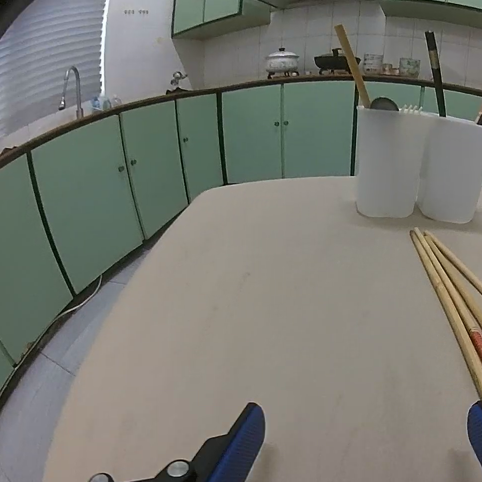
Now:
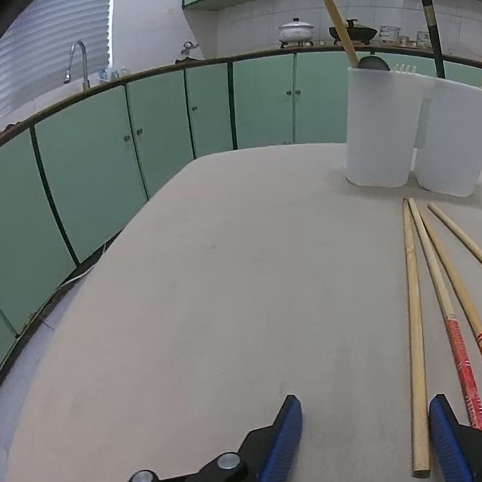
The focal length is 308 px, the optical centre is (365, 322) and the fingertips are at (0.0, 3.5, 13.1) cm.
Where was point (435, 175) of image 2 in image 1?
[437, 205]
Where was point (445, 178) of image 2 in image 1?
[447, 207]
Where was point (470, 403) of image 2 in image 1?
out of view
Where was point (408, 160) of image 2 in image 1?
[413, 192]
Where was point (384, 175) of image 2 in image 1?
[393, 207]
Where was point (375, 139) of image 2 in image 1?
[384, 174]
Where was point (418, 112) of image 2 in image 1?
[422, 147]
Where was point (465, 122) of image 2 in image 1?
[464, 156]
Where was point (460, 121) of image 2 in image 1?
[460, 155]
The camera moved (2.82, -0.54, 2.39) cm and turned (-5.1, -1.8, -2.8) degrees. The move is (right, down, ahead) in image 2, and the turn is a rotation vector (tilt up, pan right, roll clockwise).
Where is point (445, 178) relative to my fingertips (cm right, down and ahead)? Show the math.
In image 1: (447, 207)
Lens distortion: large, but it mostly cancels out here
With the camera's turn undone = (447, 207) rotated by (5.1, 1.8, 2.8) degrees = (467, 178)
Parallax in x = 467 − 445 = 22 px
Pixels from centre = 467 − 365 = 102 px
Depth = (focal length × move right − pixels from centre × move ahead) ÷ parallax = (308 × 2.82 − 102 × 2.39) ÷ 22 = (868.56 − 243.78) ÷ 22 = 624.78 ÷ 22 = 28.4 cm
Right of the camera ≈ 8.2 cm
Down from the camera ≈ -14.7 cm
Offset = (right, down, depth) − fingertips = (8.2, -14.7, 28.4) − (0.0, 3.5, 13.1) = (8.2, -18.2, 15.3) cm
If I closed now, would that point be between the fingertips? no
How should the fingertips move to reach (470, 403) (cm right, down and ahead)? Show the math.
In image 1: out of view, so can't triangulate
Depth by eye ≈ 12.9 cm
Right of the camera ≈ 4.7 cm
Down from the camera ≈ 3.6 cm
Offset = (right, down, depth) − fingertips = (4.7, 3.6, 12.9) − (0.0, 3.5, 13.1) = (4.7, 0.1, -0.2) cm
If I closed now, would that point be between the fingertips? maybe
